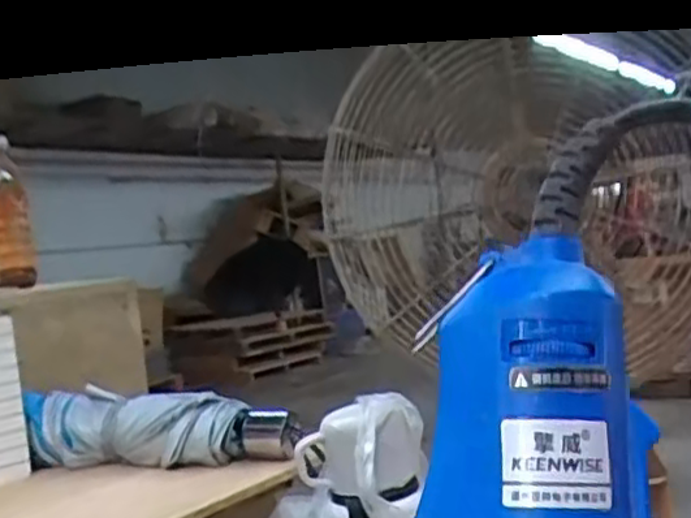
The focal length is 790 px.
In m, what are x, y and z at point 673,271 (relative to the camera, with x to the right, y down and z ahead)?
(0.371, 0.014, 0.873)

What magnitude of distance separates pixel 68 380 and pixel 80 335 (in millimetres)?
51

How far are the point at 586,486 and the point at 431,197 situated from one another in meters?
0.912

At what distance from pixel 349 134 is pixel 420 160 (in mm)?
109

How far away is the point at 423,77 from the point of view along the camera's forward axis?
107.0cm

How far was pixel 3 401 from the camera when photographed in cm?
71.6

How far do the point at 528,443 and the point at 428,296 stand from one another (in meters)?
0.854

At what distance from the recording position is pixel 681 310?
0.910 meters

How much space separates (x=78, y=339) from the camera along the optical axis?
88.5cm

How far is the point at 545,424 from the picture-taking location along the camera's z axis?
0.158 metres

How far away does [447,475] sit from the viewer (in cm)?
16.7

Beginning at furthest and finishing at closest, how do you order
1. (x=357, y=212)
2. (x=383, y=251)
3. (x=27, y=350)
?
(x=357, y=212) > (x=383, y=251) > (x=27, y=350)

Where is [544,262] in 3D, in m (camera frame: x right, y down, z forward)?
(0.046, 0.001, 0.179)

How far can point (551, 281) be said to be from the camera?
6.75 inches

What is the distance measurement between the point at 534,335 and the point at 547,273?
0.059 ft

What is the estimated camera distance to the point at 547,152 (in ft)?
3.355

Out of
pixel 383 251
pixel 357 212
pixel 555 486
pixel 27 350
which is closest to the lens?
pixel 555 486

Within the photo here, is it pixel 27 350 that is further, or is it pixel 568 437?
pixel 27 350

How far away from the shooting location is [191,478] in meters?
0.651

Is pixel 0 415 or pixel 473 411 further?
pixel 0 415

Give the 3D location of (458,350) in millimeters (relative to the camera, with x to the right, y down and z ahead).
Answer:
(25, 20, 171)

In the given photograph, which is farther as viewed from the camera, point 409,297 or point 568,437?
point 409,297

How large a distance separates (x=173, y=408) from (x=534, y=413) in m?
0.576
